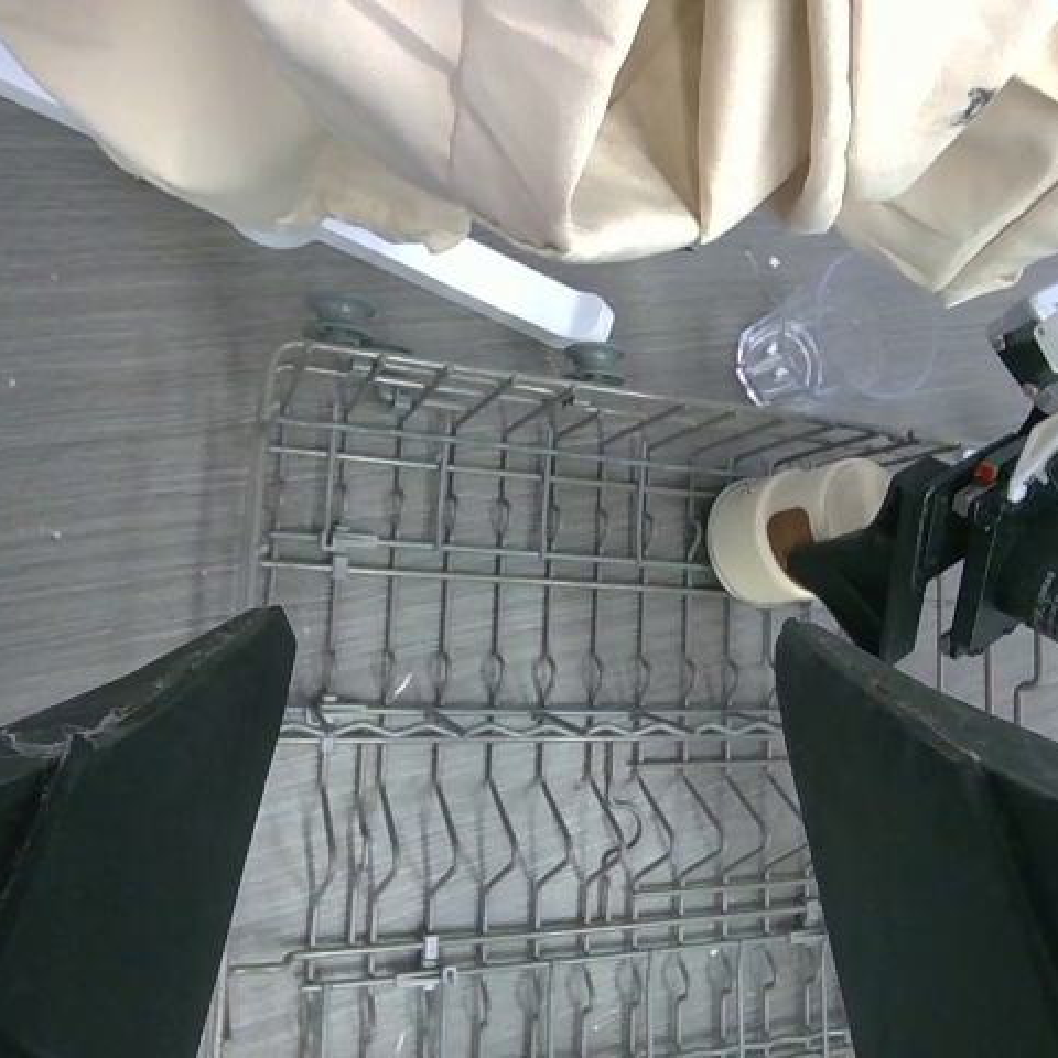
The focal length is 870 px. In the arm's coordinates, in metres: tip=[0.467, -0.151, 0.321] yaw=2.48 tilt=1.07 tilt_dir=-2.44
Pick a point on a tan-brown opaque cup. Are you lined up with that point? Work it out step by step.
Tan-brown opaque cup: pixel (761, 516)
Spot straight below the gripper: (321, 645)
Offset right in the image ~ 0.209 m
Offset up in the image ~ 0.069 m
Image right, in the arm's axes = (cos(yaw), sin(yaw)) = (cos(2.48), sin(2.48)) = (-0.789, 0.614)
Image up, in the arm's axes = (-sin(yaw), cos(yaw)) = (-0.614, -0.789)
Move = offset right * image right + offset up * image up = 0.209 * (-0.789, 0.614) + 0.069 * (-0.614, -0.789) = (-0.207, 0.074) m
Goal = tip + move = (0.467, -0.151) + (-0.207, 0.074) = (0.260, -0.077) m
Length of the move = sqrt((-0.207)**2 + 0.074**2) = 0.220 m
Lined up (within 0.02 m)? 0.220 >= 0.02, so no
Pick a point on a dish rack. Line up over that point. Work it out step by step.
Dish rack: pixel (527, 847)
Spot straight below the gripper: (321, 645)
Offset right in the image ~ 0.113 m
Offset up in the image ~ -0.105 m
Image right, in the arm's axes = (cos(yaw), sin(yaw)) = (cos(2.48), sin(2.48)) = (-0.789, 0.614)
Image up, in the arm's axes = (-sin(yaw), cos(yaw)) = (-0.614, -0.789)
Move = offset right * image right + offset up * image up = 0.113 * (-0.789, 0.614) + (-0.105) * (-0.614, -0.789) = (-0.025, 0.152) m
Goal = tip + move = (0.467, -0.151) + (-0.025, 0.152) = (0.442, 0.001) m
Length of the move = sqrt((-0.025)**2 + 0.152**2) = 0.154 m
Lined up before the move (within 0.02 m)? 0.154 >= 0.02, so no
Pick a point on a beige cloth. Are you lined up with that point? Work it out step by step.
Beige cloth: pixel (973, 137)
Spot straight below the gripper: (321, 645)
Offset right in the image ~ 0.103 m
Offset up in the image ~ 0.115 m
Image right, in the arm's axes = (cos(yaw), sin(yaw)) = (cos(2.48), sin(2.48)) = (-0.789, 0.614)
Image up, in the arm's axes = (-sin(yaw), cos(yaw)) = (-0.614, -0.789)
Move = offset right * image right + offset up * image up = 0.103 * (-0.789, 0.614) + 0.115 * (-0.614, -0.789) = (-0.152, -0.027) m
Goal = tip + move = (0.467, -0.151) + (-0.152, -0.027) = (0.315, -0.178) m
Length of the move = sqrt((-0.152)**2 + (-0.027)**2) = 0.154 m
Lined up (within 0.02 m)? 0.154 >= 0.02, so no
